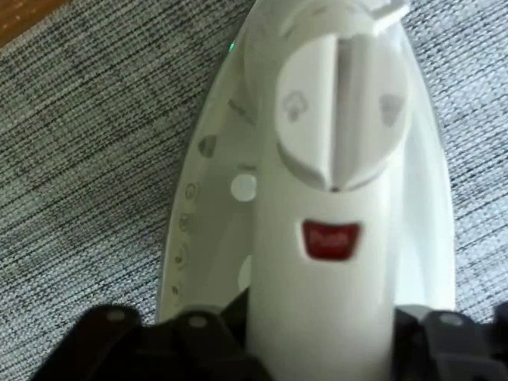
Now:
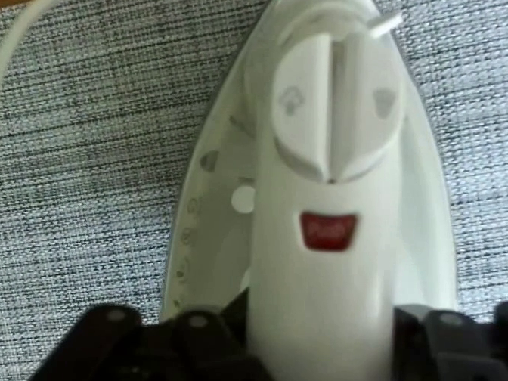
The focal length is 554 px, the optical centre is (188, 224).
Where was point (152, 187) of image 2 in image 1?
[127, 225]
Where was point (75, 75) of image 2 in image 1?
[13, 145]
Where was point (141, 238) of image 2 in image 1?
[135, 276]
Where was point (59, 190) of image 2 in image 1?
[40, 259]
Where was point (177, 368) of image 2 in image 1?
on the gripper
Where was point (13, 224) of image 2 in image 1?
[9, 304]
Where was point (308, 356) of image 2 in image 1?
on the gripper
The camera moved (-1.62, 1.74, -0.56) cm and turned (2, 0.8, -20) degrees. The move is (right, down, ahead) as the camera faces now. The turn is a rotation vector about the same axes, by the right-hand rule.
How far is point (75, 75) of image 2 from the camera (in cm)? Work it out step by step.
In image 1: (13, 145)
Lens distortion: small
With the camera's turn undone = (13, 145) rotated by (-2, -0.8, 20) degrees = (40, 108)
Shift in x = 40 - 75 = -35 px
Pixels from centre = 40 - 188 = -148 px
Depth = (focal length × move right - pixels from centre × move ahead) / shift = (554 × (-1.62) - (-148) × (-0.56)) / (-35) = (-897.48 - 82.88) / (-35) = -980.36 / (-35) = 28.0 cm
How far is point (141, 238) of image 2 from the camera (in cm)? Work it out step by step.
In image 1: (135, 276)
Lens distortion: small
With the camera's turn undone = (135, 276) rotated by (-2, -0.8, 20) degrees = (109, 273)
Shift in y = 273 - 238 = 35 px
Pixels from centre = 273 - 224 = 49 px
Depth = (focal length × move down - pixels from centre × move ahead) / shift = (554 × 1.74 - 49 × (-0.56)) / 35 = (963.96 - (-27.44)) / 35 = 991.4 / 35 = 28.3 cm
